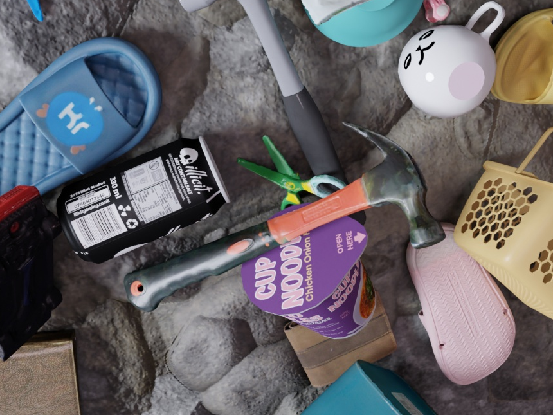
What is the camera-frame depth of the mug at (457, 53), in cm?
57.4
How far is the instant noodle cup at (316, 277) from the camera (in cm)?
62.0
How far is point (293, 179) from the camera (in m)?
0.599
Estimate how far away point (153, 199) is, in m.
0.523
